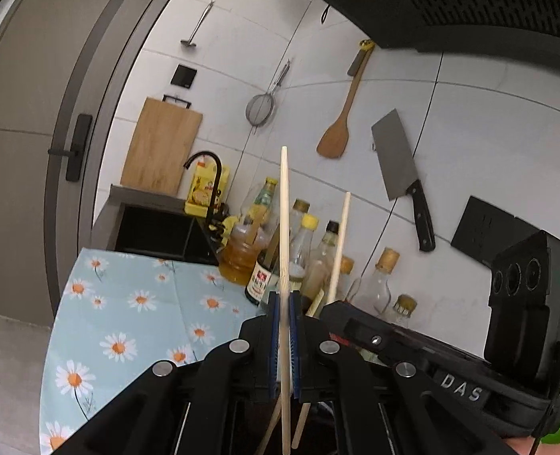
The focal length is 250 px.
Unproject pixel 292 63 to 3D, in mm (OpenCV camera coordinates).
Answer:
(47, -676, 853)

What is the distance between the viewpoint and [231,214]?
1.037 m

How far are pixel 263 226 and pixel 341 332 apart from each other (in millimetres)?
557

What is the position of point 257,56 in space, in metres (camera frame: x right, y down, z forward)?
(-0.104, -0.752, 0.894)

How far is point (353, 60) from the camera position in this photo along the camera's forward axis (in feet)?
1.750

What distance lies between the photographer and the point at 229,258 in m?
0.617

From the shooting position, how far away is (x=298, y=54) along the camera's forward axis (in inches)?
32.70

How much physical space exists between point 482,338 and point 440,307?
9.4 centimetres

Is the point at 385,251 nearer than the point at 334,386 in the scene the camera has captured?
No

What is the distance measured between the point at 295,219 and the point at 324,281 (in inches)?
5.57

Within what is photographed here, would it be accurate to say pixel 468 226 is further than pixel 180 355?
No

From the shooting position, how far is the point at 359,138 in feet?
1.718

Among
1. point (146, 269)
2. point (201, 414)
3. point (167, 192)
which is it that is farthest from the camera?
point (167, 192)

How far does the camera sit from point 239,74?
0.899 meters

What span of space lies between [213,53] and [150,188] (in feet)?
2.035

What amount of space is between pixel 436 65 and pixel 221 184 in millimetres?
893

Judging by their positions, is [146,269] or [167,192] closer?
[146,269]

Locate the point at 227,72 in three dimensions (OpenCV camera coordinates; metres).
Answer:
(-0.223, -0.656, 0.873)

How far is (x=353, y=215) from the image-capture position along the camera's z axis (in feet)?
1.665

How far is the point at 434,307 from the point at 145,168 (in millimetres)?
1028

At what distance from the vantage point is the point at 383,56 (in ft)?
1.580

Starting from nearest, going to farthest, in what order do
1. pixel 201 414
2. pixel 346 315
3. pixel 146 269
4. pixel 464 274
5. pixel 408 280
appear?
pixel 201 414 < pixel 346 315 < pixel 464 274 < pixel 408 280 < pixel 146 269

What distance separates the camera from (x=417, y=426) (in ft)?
0.126
